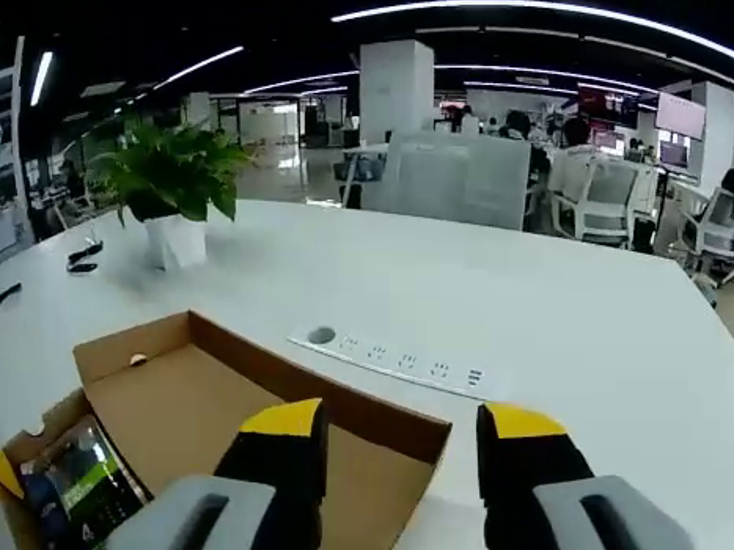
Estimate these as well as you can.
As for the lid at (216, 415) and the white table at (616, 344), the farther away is the white table.
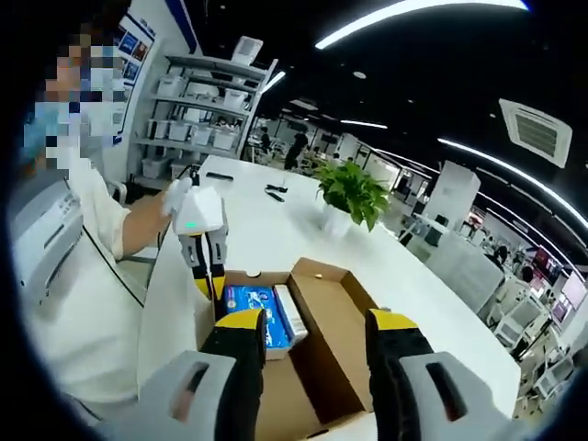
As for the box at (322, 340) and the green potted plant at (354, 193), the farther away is the green potted plant.
